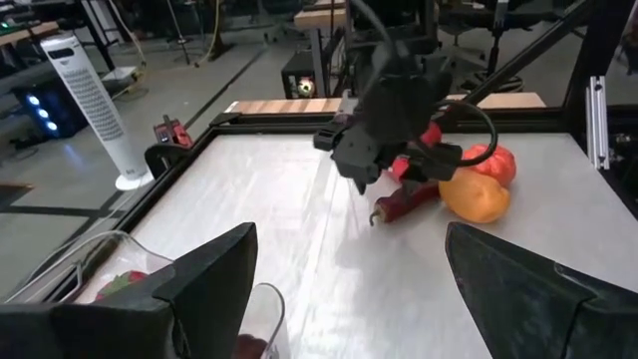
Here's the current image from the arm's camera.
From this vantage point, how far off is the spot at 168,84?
151.6in
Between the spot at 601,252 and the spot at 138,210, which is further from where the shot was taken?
the spot at 138,210
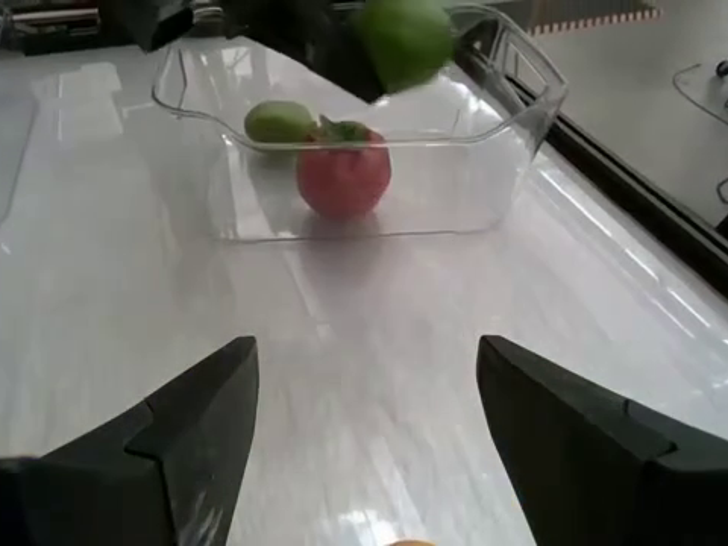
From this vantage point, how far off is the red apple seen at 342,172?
12.4in
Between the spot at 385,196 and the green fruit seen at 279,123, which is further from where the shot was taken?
the green fruit seen at 279,123
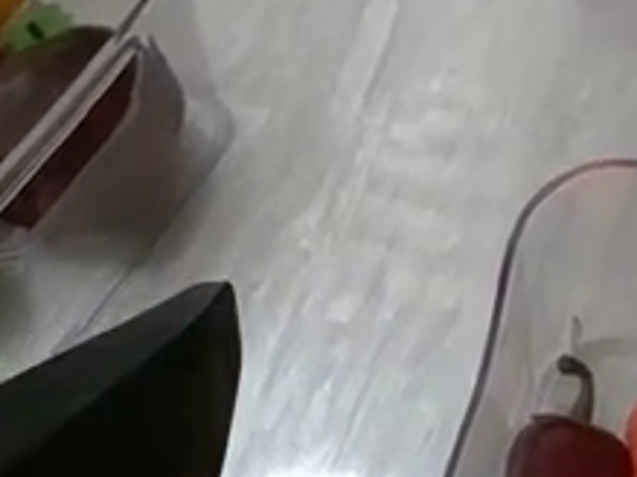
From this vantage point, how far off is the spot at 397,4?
15.8in
